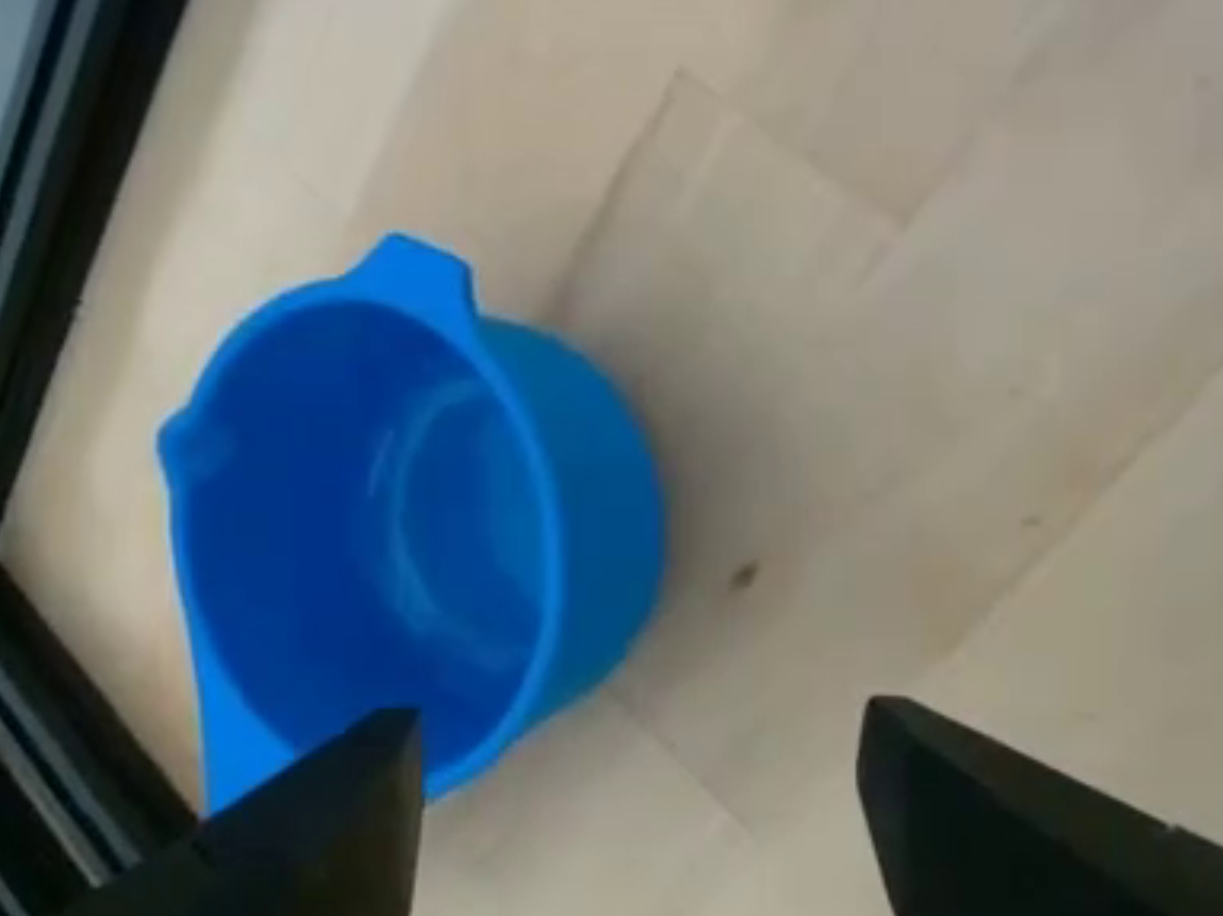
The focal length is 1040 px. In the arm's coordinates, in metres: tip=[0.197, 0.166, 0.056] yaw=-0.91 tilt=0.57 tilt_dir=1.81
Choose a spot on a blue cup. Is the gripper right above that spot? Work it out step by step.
Blue cup: at (407, 553)
Going straight down, the gripper lands at: (836, 649)
Gap right in the picture ≈ -0.085 m
Gap up in the picture ≈ 0.011 m
Picture right, in the arm's axes = (cos(yaw), sin(yaw)) = (cos(-0.91), sin(-0.91)) = (0.614, -0.790)
Picture up, in the arm's axes = (-sin(yaw), cos(yaw)) = (0.790, 0.614)
Move = gap right * picture right + gap up * picture up = -0.085 * (0.614, -0.790) + 0.011 * (0.790, 0.614) = (-0.043, 0.074) m
Target = tip + move = (0.197, 0.166) + (-0.043, 0.074) = (0.154, 0.240) m
Length of the move = sqrt((-0.043)^2 + 0.074^2) = 0.086 m
Lined up (within 0.02 m)? 0.086 >= 0.02, so no
